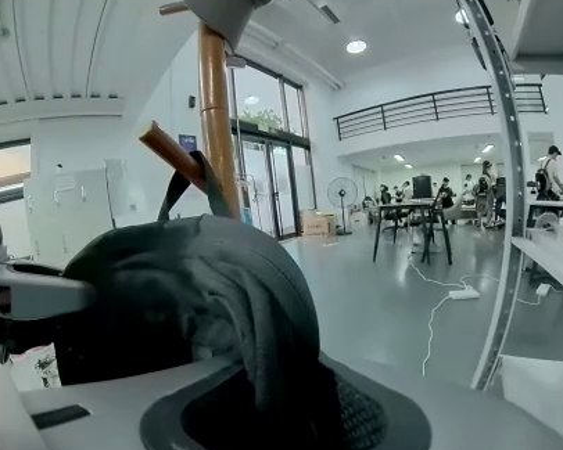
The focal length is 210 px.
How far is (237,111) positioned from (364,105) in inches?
142.64

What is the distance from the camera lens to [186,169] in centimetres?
14.9

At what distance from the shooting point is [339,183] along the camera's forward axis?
5.352 m

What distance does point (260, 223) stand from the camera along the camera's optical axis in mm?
4480

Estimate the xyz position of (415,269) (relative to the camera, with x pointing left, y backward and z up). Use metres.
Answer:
(-1.517, -2.091, -0.477)

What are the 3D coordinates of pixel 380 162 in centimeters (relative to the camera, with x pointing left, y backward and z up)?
(-266.3, -531.5, 173.2)

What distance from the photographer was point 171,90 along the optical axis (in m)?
2.846

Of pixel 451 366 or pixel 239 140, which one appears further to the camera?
pixel 239 140

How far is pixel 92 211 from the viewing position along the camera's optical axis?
5.977ft

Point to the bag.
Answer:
(189,295)

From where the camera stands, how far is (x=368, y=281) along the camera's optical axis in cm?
202.4

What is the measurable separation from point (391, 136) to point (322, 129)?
188.0cm

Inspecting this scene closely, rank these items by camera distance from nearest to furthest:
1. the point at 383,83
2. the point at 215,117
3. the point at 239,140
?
the point at 215,117 < the point at 239,140 < the point at 383,83

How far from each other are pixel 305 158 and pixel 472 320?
5462 mm

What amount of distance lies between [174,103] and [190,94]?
0.366 m

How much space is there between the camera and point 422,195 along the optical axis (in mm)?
3612

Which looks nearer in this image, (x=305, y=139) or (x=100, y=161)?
(x=100, y=161)

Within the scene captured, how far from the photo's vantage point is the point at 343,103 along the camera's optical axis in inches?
225.64
